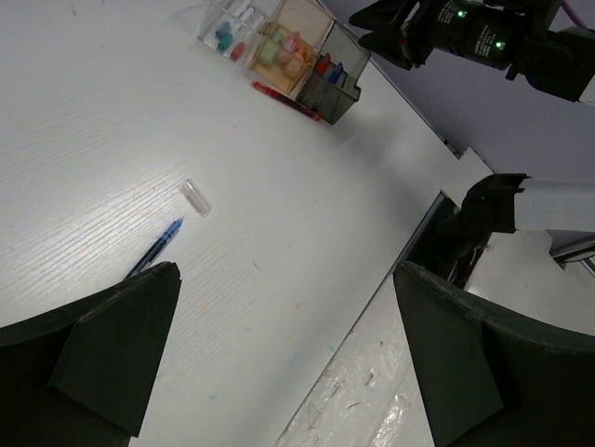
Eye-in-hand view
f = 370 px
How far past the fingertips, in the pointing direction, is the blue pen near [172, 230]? ~15.5 cm
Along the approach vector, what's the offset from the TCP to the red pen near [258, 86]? ~41.3 cm
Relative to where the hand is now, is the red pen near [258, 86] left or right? left
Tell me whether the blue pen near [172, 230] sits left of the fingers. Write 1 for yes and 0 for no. 1
